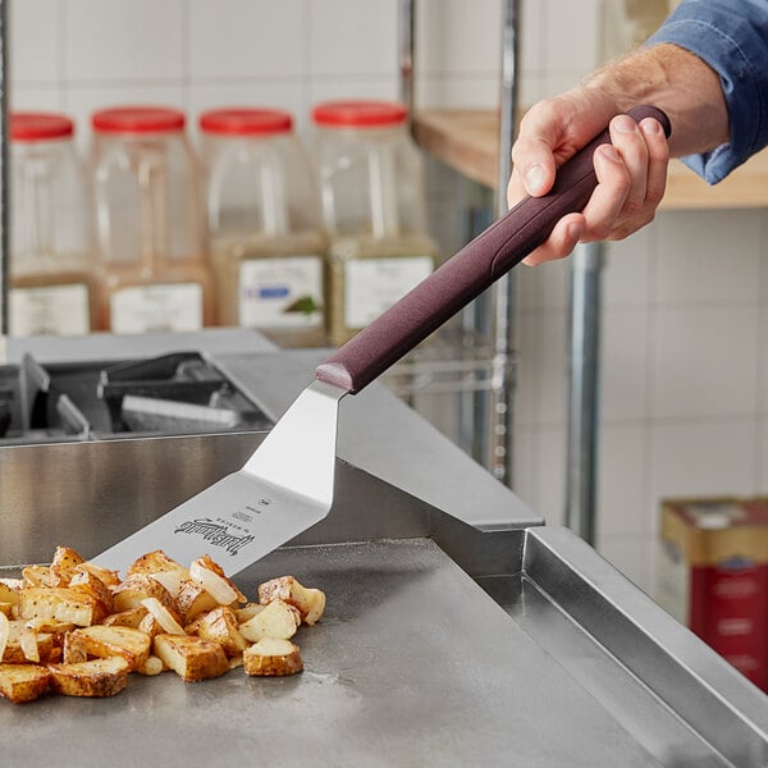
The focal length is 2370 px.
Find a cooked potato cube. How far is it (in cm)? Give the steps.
Location: (60, 606)
Opposite edges: (19, 599), (105, 613)
Size in pixels = sqrt((105 - 19)^2 + (613 - 599)^2) = 87 px
True size ≈ 4.3 cm
Depth = focal length * true size / size in pixels = 2370 * 4.3 / 87 = 117.1 cm
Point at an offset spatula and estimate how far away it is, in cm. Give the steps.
Location: (356, 364)
Opposite edges: (110, 567), (648, 106)
Size in pixels = sqrt((648 - 110)^2 + (567 - 106)^2) = 708 px
True size ≈ 37.6 cm
Depth = focal length * true size / size in pixels = 2370 * 37.6 / 708 = 125.9 cm
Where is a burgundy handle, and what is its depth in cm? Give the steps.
Location: (469, 272)
Opposite edges: (328, 382), (661, 110)
Size in pixels = sqrt((661 - 328)^2 + (382 - 110)^2) = 430 px
True size ≈ 22.8 cm
Depth = focal length * true size / size in pixels = 2370 * 22.8 / 430 = 125.7 cm
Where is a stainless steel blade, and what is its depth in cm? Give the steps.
Location: (252, 494)
Opposite edges: (114, 568), (344, 392)
Size in pixels = sqrt((344 - 114)^2 + (568 - 392)^2) = 290 px
True size ≈ 15.4 cm
Depth = focal length * true size / size in pixels = 2370 * 15.4 / 290 = 125.9 cm
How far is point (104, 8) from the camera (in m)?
2.430
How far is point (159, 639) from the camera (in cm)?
116.5
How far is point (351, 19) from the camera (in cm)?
250.4
